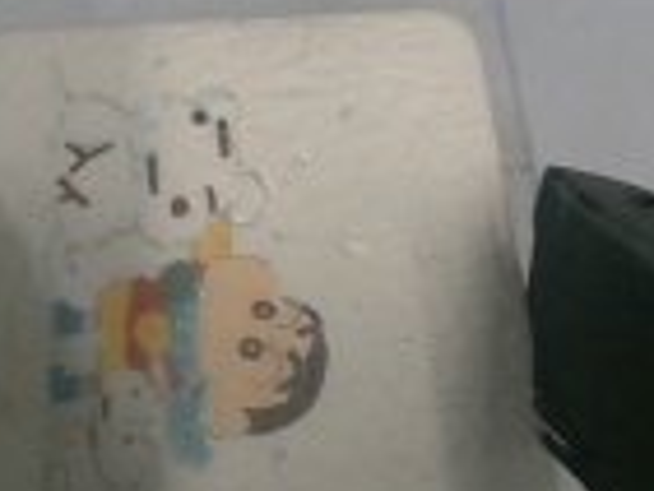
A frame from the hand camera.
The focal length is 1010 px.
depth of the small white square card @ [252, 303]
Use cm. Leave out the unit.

8.8

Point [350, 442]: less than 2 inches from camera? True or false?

false

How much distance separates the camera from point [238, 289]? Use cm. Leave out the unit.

8.8

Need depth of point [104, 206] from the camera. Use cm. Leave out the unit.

8.9

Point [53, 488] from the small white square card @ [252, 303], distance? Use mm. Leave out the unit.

23

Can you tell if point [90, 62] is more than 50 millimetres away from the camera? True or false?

true

